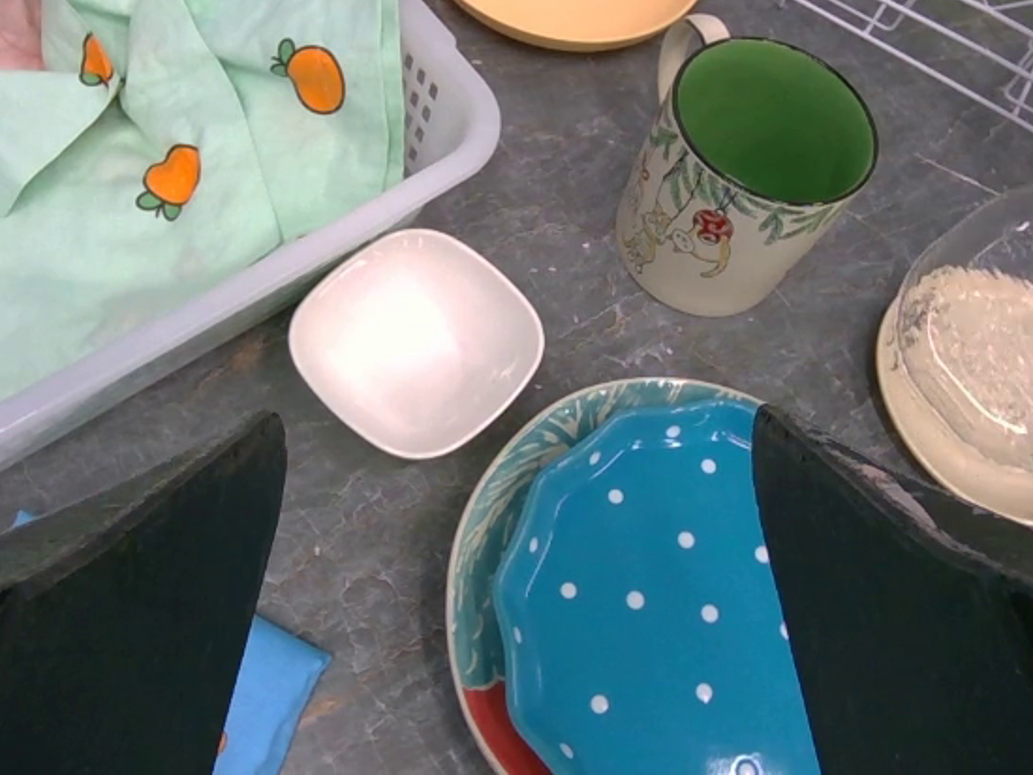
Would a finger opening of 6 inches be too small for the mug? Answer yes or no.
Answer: no
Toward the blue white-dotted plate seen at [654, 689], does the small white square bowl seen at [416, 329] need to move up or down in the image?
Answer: down
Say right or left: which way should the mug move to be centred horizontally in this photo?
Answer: left
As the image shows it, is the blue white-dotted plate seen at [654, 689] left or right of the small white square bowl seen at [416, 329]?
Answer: right
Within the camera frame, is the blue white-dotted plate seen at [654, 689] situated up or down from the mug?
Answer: down
